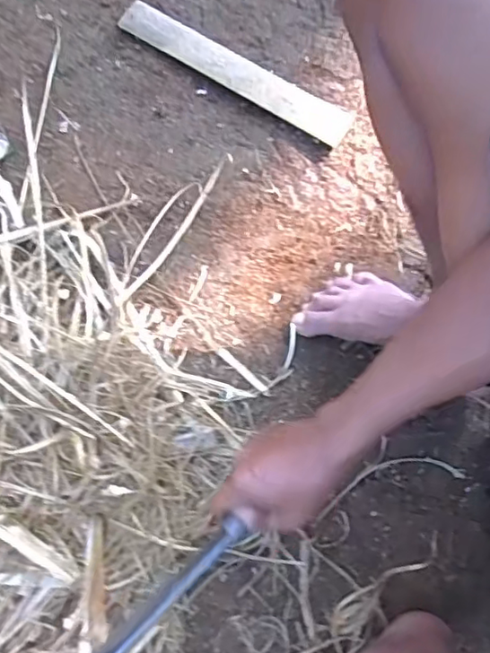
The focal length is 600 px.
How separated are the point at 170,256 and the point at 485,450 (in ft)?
1.418

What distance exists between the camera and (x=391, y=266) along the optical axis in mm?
707

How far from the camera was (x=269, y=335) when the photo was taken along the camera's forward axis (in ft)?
2.277

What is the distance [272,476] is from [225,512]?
5.2 cm

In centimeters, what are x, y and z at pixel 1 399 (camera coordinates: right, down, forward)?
(-25.1, 7.6, 62.2)

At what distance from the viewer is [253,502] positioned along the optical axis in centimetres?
48.9

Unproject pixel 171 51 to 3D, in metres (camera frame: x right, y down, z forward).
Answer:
(-0.094, -0.354, 0.783)

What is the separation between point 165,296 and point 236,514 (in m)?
0.306

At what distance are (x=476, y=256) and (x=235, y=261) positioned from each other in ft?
1.179

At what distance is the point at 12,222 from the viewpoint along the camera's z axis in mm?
722

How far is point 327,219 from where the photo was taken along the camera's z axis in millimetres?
728

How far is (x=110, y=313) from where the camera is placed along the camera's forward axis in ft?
2.229

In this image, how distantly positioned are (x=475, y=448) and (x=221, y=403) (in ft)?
0.954

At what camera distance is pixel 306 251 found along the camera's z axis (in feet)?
2.364

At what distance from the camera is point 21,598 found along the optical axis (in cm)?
64.2

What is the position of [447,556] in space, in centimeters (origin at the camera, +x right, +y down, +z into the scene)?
(21.9, 24.9, 63.4)

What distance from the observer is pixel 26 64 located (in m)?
0.804

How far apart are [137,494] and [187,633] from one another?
0.151 metres

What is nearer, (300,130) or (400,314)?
(400,314)

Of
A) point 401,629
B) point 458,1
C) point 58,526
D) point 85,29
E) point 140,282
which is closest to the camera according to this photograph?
point 458,1

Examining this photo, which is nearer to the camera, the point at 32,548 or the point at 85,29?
the point at 32,548

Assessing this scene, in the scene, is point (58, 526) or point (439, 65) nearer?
point (439, 65)

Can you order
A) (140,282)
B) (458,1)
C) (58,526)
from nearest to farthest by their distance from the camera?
(458,1)
(58,526)
(140,282)
